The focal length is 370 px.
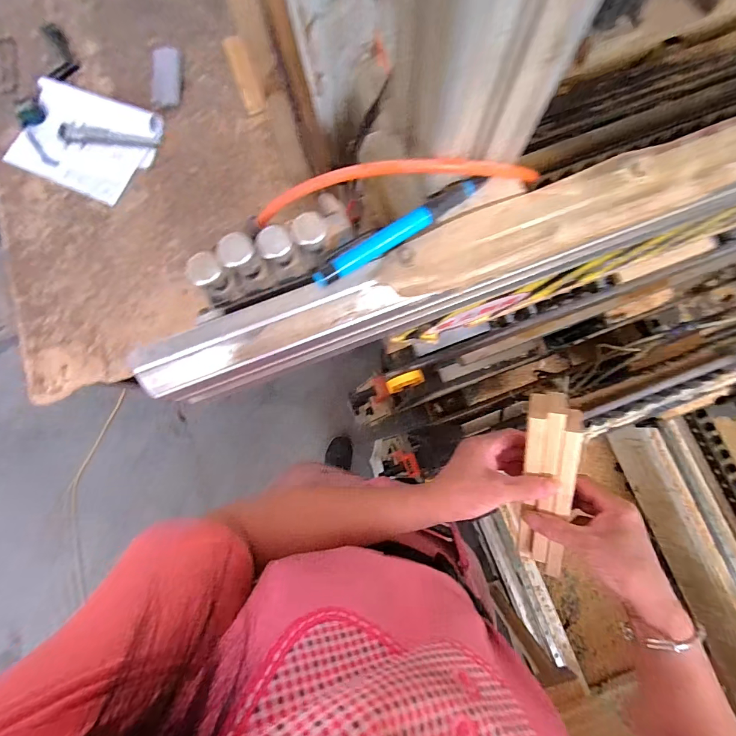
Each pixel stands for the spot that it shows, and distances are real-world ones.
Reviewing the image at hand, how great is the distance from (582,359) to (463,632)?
121.3cm

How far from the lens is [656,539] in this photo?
1.19 metres

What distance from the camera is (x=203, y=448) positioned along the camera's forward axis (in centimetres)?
138.9

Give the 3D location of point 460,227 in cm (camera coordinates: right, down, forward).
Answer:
(5.8, -8.8, 23.1)

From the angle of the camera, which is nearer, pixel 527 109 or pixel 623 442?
pixel 527 109

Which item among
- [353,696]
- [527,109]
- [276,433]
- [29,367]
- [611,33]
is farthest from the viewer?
[276,433]

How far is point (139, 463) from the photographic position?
1.37 m

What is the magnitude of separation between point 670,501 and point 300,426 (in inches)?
47.05

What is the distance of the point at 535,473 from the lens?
0.35 meters

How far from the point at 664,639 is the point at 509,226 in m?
0.35

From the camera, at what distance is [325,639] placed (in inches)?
8.23

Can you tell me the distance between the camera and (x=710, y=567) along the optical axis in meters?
1.02

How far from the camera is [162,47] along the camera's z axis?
869mm

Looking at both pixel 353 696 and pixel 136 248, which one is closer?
pixel 353 696

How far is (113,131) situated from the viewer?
87.2 centimetres

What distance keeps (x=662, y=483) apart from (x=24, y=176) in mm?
1873

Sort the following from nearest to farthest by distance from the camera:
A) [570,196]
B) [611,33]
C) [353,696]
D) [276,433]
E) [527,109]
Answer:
1. [353,696]
2. [527,109]
3. [570,196]
4. [611,33]
5. [276,433]

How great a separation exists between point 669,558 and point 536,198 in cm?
144.8

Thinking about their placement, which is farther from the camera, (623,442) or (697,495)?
(623,442)

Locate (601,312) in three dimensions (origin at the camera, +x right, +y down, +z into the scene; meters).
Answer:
(0.387, -0.092, 0.611)

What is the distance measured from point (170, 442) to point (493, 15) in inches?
60.56

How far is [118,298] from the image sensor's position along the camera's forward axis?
2.698ft

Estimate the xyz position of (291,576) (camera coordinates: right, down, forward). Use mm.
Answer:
(-52, 142, 250)
